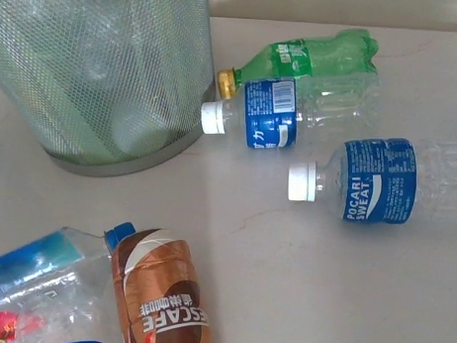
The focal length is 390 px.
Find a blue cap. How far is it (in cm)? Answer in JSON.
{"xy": [116, 231], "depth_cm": 30.5}
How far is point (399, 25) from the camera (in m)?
0.508
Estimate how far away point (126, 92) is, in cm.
32.8
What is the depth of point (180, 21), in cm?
32.1
